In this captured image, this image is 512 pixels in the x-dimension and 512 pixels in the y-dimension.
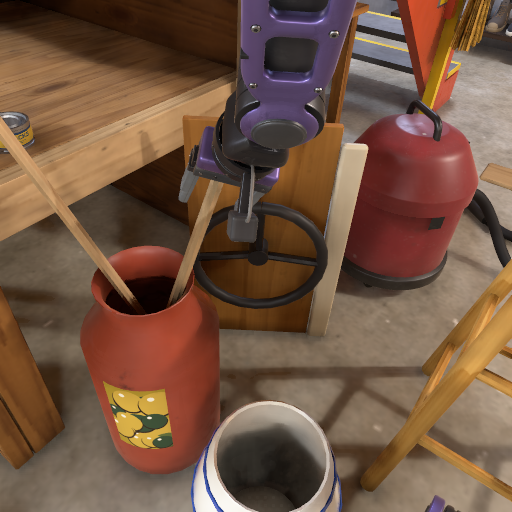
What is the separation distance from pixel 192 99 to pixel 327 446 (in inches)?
27.14

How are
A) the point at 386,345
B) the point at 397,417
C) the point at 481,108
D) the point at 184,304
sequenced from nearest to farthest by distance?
the point at 184,304, the point at 397,417, the point at 386,345, the point at 481,108

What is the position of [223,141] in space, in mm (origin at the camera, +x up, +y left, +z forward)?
(98, 28, 392)

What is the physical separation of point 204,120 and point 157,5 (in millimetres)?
491

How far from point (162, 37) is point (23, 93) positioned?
1.321 ft

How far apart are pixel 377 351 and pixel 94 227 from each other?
37.70 inches

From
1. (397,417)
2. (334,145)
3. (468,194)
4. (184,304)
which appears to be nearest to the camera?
(184,304)

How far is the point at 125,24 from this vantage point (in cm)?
120.3

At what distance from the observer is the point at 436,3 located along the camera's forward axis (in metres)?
1.62

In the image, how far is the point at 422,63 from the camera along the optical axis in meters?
1.79

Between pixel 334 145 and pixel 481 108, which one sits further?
pixel 481 108

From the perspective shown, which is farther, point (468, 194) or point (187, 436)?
point (468, 194)

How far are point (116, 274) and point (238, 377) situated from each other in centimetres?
48.7

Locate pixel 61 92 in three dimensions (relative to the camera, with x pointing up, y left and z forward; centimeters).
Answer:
(32.9, 39.1, 91.8)

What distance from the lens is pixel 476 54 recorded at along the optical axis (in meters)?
3.03

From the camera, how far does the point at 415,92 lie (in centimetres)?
248.3

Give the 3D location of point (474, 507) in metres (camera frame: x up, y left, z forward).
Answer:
(-0.493, -0.428, 0.894)

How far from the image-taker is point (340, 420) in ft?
3.34

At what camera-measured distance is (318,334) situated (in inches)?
46.55

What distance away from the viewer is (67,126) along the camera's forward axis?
0.81 meters

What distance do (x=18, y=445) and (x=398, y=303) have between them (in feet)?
3.23

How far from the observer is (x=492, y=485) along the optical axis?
72.5 cm

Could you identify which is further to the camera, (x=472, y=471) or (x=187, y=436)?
(x=187, y=436)
